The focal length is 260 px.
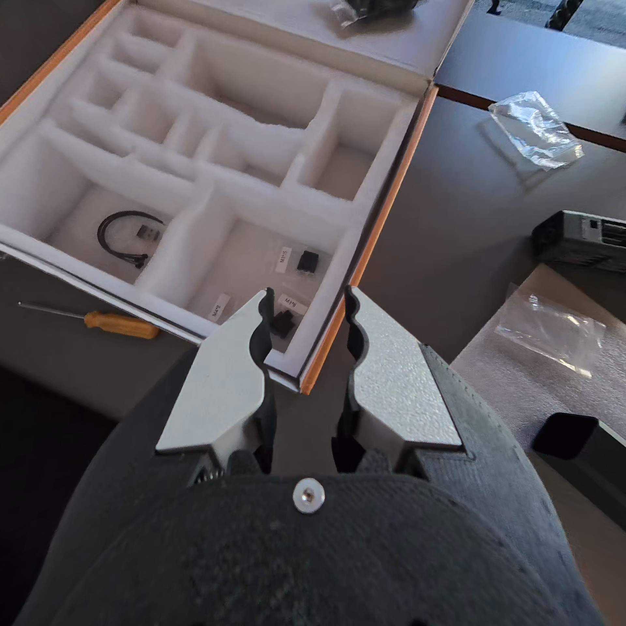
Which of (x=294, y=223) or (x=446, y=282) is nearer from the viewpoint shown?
(x=294, y=223)

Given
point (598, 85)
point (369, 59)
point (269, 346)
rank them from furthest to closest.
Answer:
point (598, 85) → point (369, 59) → point (269, 346)

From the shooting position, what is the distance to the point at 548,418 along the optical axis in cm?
23.8

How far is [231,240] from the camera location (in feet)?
0.914

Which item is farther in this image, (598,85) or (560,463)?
(598,85)

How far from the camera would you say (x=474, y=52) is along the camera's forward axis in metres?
0.358

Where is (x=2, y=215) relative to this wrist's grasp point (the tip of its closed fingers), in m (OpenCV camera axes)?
(-0.275, -0.074, 0.081)

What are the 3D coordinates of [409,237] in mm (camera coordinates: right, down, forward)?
(106, -83, 290)

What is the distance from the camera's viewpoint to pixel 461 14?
10.56 inches

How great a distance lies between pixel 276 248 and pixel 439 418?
0.239 m

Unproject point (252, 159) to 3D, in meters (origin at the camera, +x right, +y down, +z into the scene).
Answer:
(-0.064, -0.162, 0.277)

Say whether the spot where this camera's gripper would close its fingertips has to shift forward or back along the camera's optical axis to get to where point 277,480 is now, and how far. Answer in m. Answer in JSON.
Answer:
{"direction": "back", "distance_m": 0.100}

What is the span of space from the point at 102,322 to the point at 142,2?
0.334m

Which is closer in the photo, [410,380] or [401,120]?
[410,380]

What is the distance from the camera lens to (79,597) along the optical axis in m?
0.039

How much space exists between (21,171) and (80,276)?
0.425 ft

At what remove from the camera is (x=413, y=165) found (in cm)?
31.4

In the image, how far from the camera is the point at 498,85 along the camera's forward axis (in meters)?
0.344

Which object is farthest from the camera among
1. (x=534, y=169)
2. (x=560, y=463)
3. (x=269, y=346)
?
(x=534, y=169)

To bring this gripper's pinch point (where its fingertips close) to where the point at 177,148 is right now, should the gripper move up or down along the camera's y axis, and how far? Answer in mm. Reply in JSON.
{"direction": "up", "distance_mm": 135}

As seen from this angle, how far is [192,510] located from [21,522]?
0.290 metres

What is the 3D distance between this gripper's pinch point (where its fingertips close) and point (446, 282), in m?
0.189

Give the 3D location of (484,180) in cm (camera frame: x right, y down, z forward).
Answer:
(20.1, -15.5, 30.8)

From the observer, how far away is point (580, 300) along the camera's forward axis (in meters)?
0.268

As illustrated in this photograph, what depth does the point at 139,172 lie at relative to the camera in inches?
9.06

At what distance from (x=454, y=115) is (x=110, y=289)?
427 mm

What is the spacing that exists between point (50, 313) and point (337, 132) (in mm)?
350
